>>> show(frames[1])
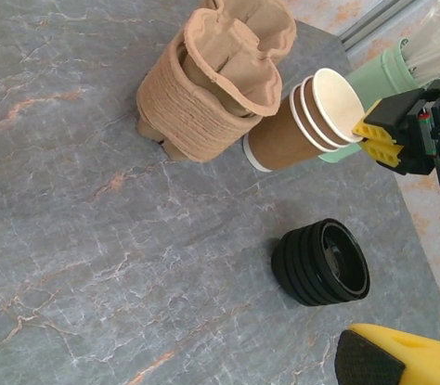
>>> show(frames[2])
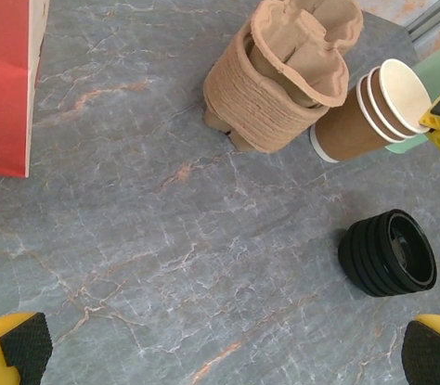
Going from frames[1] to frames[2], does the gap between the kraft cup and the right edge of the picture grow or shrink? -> shrink
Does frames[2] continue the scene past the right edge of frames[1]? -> no
